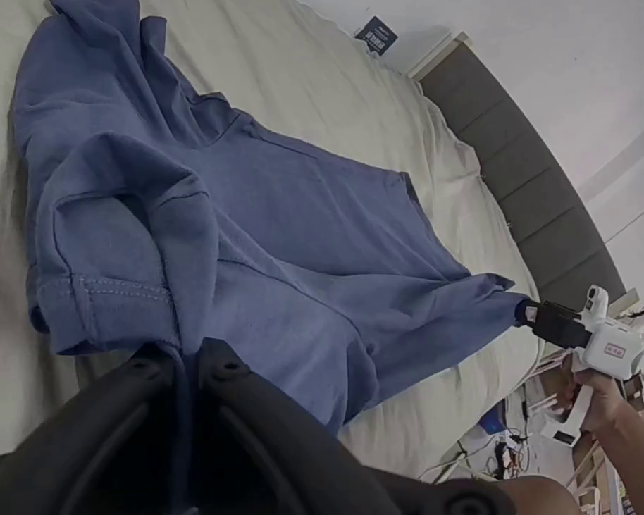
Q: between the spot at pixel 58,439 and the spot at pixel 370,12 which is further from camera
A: the spot at pixel 370,12
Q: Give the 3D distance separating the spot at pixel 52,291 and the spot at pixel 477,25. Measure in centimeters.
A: 191 cm
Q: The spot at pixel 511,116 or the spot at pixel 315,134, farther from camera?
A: the spot at pixel 511,116
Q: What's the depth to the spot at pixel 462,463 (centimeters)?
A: 154 cm
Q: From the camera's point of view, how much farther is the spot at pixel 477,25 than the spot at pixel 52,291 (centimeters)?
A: 142 cm
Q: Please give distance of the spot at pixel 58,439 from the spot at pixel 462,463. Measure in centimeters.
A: 183 cm
